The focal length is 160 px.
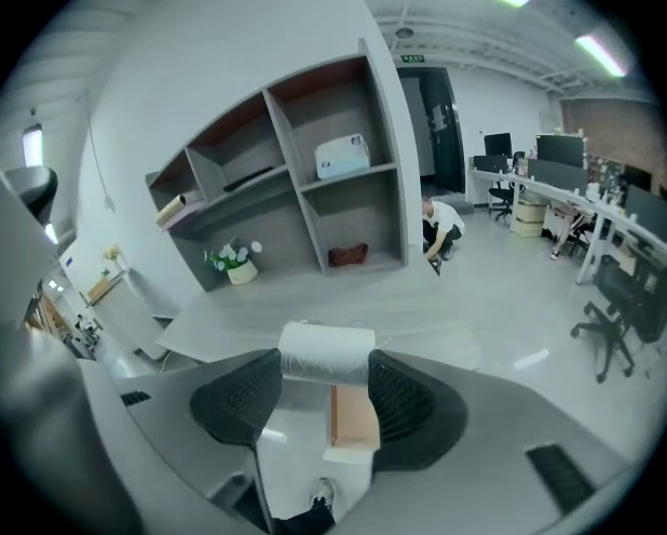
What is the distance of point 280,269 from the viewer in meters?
0.660

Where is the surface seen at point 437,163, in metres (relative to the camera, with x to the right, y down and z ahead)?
(2.197, -2.175, 2.758)

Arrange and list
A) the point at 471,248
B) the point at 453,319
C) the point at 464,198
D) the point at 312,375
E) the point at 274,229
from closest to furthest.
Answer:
the point at 312,375 < the point at 453,319 < the point at 274,229 < the point at 471,248 < the point at 464,198

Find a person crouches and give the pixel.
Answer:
(440,232)

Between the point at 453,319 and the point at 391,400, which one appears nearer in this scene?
the point at 391,400

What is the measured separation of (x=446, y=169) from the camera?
2.608 metres

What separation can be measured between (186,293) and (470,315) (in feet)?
6.705

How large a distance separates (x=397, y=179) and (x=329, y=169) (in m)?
0.170

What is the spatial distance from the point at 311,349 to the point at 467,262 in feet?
6.468

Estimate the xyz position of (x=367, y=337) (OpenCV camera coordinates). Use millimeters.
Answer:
(22, 45, 98)

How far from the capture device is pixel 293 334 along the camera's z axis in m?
0.100

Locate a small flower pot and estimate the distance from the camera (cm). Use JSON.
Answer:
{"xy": [240, 271], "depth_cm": 60.6}

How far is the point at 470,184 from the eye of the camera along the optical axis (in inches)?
89.99

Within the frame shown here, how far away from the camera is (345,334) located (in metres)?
0.100

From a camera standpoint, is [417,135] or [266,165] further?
[417,135]

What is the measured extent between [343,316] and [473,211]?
3.494 metres

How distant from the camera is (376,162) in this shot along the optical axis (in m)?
0.429

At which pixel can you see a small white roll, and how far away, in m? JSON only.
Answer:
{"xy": [325, 352], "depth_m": 0.094}

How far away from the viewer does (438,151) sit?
2.593 meters

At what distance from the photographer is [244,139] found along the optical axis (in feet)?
1.364

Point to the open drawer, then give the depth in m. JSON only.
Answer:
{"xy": [353, 418], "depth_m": 0.297}

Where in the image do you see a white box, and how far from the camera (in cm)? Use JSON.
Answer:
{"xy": [341, 156], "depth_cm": 35.7}
